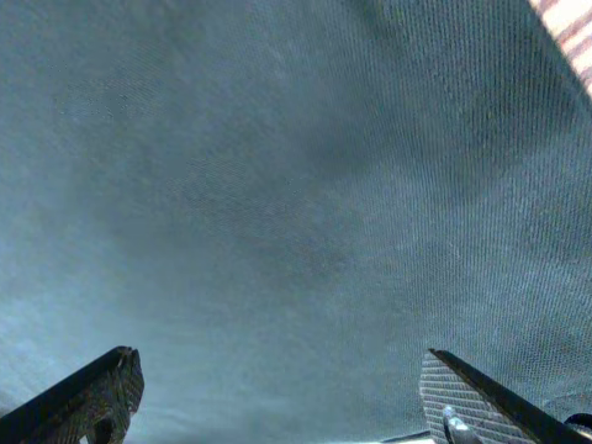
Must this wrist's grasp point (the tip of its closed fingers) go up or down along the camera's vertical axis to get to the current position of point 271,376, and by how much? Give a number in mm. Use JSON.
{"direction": "down", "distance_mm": 40}

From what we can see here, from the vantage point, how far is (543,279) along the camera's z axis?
12.0cm

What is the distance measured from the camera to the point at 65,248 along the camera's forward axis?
0.180m

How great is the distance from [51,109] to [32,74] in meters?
0.012

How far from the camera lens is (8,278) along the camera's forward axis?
21.1cm

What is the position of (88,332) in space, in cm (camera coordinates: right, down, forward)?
(-11.7, 6.2, 22.0)

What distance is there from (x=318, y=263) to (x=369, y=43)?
2.88 inches

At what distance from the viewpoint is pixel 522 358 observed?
0.461 feet

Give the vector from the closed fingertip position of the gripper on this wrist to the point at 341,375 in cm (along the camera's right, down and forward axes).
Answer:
(2.3, 3.3, 8.1)

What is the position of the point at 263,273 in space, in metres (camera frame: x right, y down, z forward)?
(-0.013, 0.019, 0.152)

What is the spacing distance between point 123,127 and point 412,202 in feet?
0.312

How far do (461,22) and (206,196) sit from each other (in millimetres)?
91

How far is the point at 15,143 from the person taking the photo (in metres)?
0.149

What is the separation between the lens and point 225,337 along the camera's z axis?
0.184 metres

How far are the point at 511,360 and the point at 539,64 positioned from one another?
0.101 meters

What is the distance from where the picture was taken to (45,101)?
0.133 metres

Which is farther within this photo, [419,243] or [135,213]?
[135,213]

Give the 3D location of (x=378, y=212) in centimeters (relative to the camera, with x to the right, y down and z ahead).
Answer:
(2.5, -0.3, 12.2)

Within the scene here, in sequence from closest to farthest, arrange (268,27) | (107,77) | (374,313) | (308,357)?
1. (268,27)
2. (107,77)
3. (374,313)
4. (308,357)

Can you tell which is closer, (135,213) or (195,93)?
(195,93)

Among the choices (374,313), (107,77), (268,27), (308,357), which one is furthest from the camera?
(308,357)

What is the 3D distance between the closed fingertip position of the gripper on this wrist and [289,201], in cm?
5.3

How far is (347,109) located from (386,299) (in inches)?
2.73

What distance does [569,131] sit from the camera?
9.5cm

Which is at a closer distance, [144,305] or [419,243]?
[419,243]

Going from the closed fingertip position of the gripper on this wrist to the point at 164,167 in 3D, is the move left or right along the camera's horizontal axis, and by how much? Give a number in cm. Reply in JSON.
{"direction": "left", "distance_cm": 4.1}

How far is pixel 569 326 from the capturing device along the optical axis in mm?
127
